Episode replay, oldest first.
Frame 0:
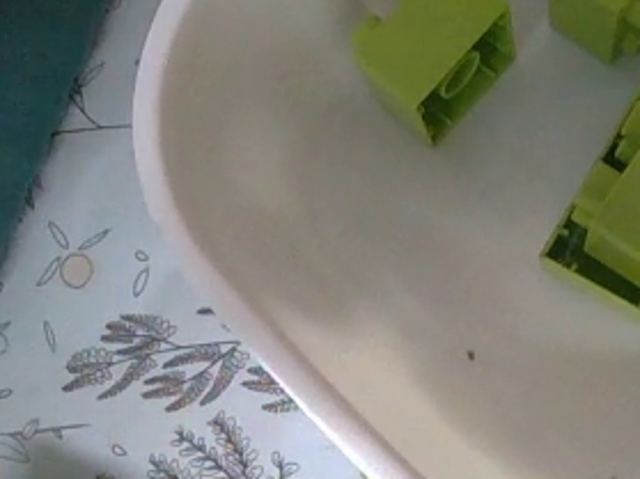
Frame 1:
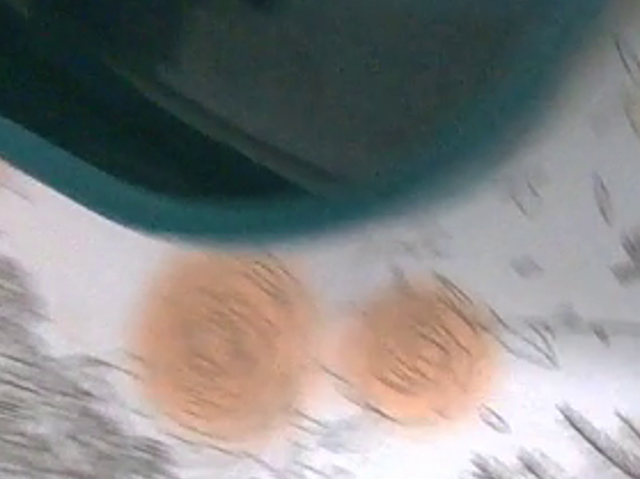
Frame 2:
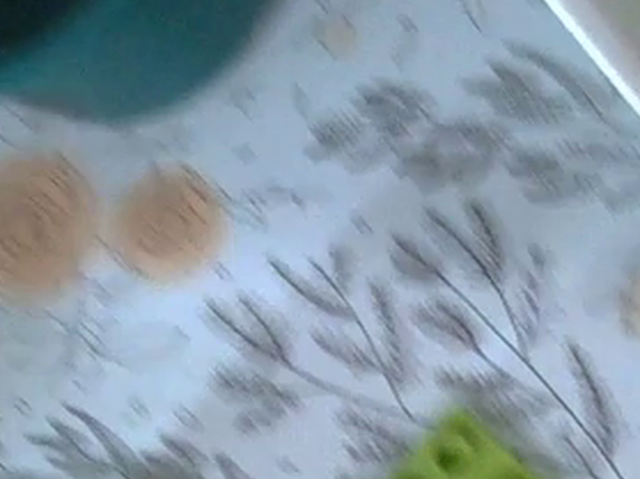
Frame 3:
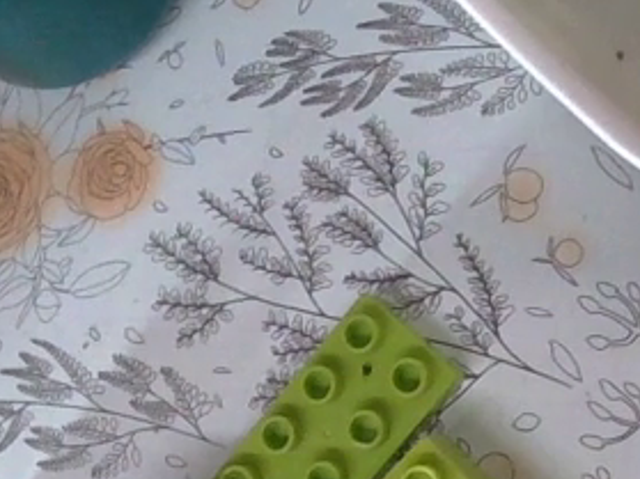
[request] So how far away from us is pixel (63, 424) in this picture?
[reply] 258 mm.
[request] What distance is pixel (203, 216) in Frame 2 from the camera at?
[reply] 231 mm.
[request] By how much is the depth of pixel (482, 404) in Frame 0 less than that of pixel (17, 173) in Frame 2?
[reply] 45 mm.
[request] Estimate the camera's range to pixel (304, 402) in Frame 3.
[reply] 220 mm.
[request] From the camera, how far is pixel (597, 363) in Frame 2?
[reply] 192 mm.
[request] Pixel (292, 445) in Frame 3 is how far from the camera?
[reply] 214 mm.
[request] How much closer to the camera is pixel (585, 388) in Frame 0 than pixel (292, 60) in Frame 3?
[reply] 47 mm.
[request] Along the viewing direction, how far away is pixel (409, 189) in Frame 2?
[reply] 213 mm.
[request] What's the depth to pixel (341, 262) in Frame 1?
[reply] 183 mm.
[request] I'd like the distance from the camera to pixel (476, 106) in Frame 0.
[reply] 220 mm.
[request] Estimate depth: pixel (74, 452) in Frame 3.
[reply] 255 mm.
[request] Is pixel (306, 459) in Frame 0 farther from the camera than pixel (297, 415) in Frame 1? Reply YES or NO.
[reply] YES.
